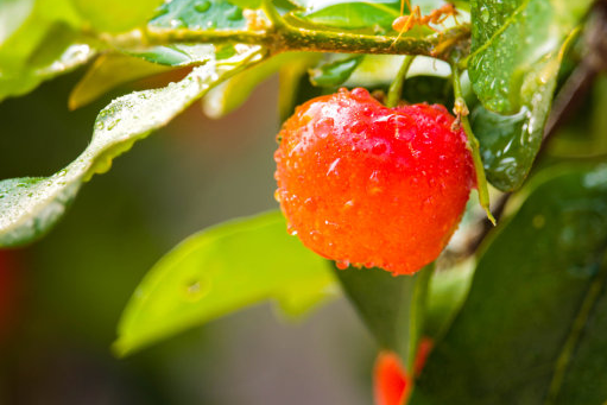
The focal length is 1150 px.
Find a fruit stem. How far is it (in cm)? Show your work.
Position in the image: (470, 141)
Endpoints: (450, 64), (492, 223)
Span in pixels = √((492 − 450)² + (223 − 64)²) = 164 px
Actual span ≈ 1.7 cm
Distance = focal length × actual span / span in pixels = 1150 × 1.7 / 164 = 11.9 cm
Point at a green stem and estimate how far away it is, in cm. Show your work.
Position in the image: (284, 39)
Endpoints: (99, 36), (455, 36)
Span in pixels = 455 − 99 = 356 px
Actual span ≈ 3.5 cm
Distance = focal length × actual span / span in pixels = 1150 × 3.5 / 356 = 11.3 cm
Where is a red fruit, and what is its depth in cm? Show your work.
Position in the image: (373, 179)
Endpoints: (276, 151), (463, 208)
Span in pixels = √((463 − 276)² + (208 − 151)²) = 195 px
Actual span ≈ 2.0 cm
Distance = focal length × actual span / span in pixels = 1150 × 2.0 / 195 = 11.8 cm
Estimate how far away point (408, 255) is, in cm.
11.8
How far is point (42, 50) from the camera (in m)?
0.10
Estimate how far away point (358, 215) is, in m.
0.12
